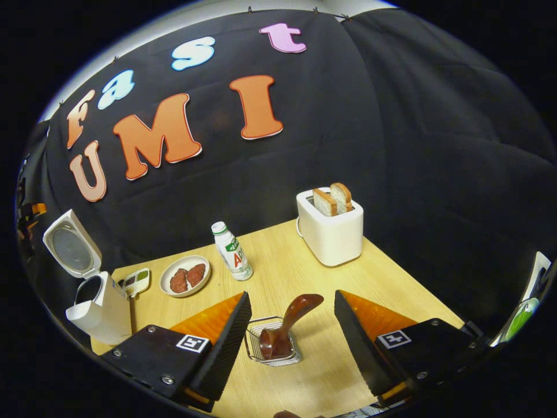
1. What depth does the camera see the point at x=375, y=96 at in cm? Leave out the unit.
63.5
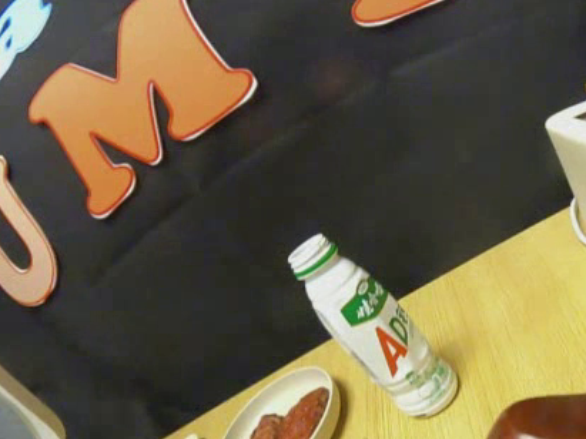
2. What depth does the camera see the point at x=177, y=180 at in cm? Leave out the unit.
69.9
